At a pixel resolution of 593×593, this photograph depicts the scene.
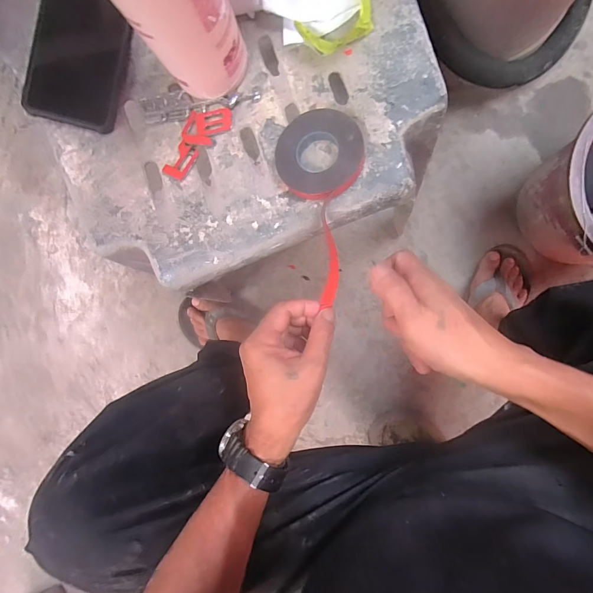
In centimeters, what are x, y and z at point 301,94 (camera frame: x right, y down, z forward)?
(0.5, -20.1, 34.3)

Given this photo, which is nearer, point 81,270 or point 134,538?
point 134,538

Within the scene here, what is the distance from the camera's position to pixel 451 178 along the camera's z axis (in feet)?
2.21

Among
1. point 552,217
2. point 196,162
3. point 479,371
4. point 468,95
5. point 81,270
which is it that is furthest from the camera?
point 81,270

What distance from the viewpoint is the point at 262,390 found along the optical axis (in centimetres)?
30.3

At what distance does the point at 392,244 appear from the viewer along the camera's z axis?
707mm

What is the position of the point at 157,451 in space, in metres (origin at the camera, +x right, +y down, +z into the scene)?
(-0.135, 0.150, 0.335)

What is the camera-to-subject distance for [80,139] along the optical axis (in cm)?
34.7

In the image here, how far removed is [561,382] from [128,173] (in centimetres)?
41.1

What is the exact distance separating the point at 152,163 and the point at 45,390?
0.70 m

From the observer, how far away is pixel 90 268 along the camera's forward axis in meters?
0.76

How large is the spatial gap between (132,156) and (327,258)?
437mm

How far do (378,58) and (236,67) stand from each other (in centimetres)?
13.3

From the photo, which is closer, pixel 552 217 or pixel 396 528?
pixel 396 528

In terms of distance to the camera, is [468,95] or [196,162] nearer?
[196,162]

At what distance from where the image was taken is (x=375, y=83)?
31.8 cm

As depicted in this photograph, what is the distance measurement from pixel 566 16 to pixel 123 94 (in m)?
0.74

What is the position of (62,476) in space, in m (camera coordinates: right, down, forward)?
(-0.207, 0.160, 0.306)

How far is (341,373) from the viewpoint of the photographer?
0.73m

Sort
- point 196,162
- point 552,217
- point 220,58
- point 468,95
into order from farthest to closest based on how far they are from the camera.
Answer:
point 468,95, point 552,217, point 196,162, point 220,58

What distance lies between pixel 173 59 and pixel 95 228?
0.17 metres

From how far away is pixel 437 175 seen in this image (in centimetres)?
67.9

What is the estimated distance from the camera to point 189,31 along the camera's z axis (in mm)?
269
